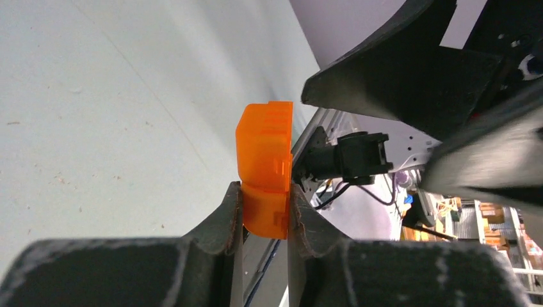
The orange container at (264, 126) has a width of 22 millimeters.
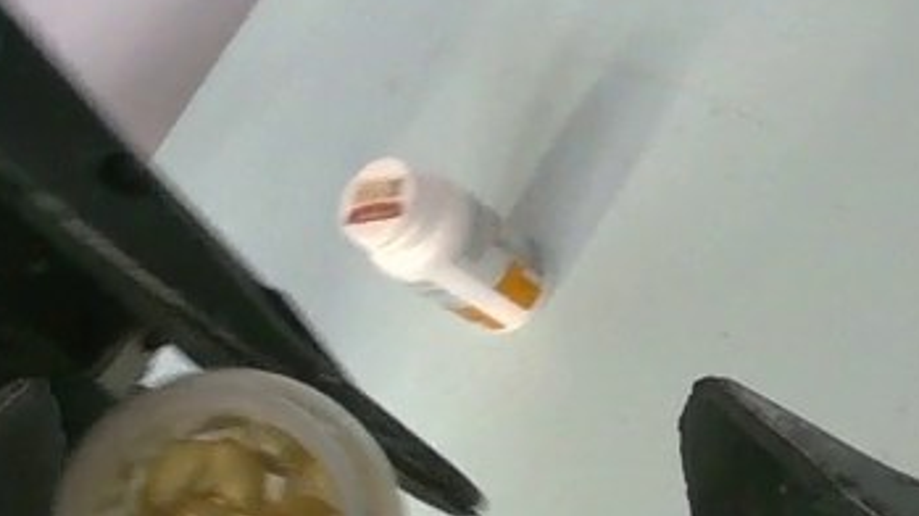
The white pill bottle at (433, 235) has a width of 48 millimeters.
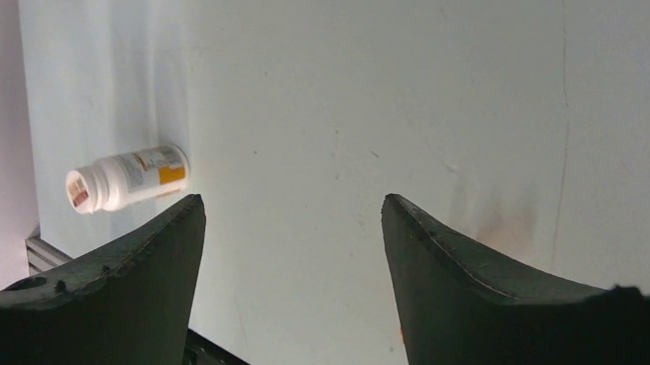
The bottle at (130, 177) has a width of 45 millimeters.
